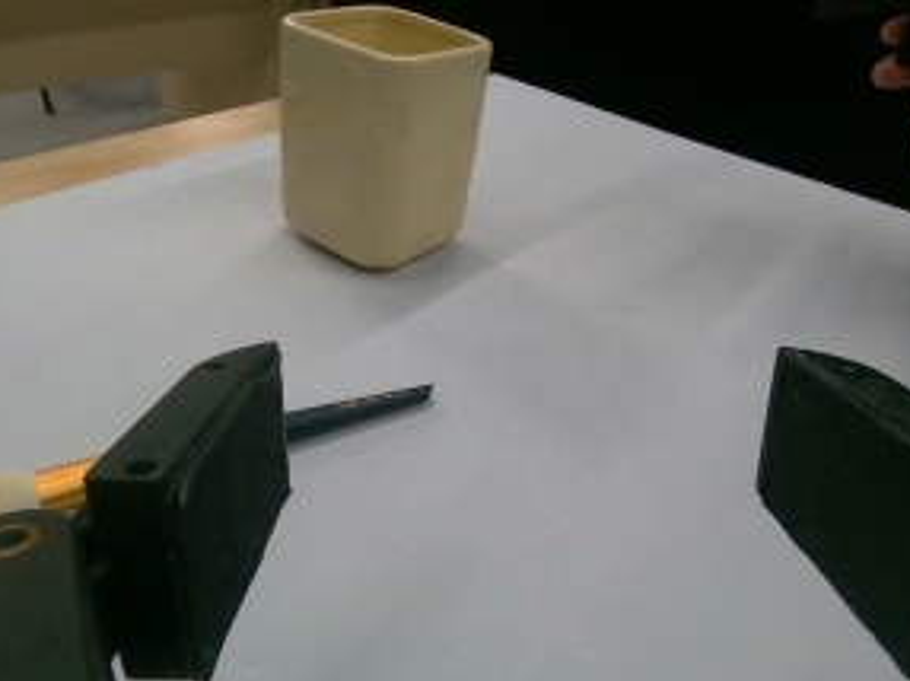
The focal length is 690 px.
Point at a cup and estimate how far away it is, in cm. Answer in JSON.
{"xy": [383, 68], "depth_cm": 29.9}
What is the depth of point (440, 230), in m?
0.38
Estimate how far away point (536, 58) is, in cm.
105.6
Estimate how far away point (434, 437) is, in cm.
28.1
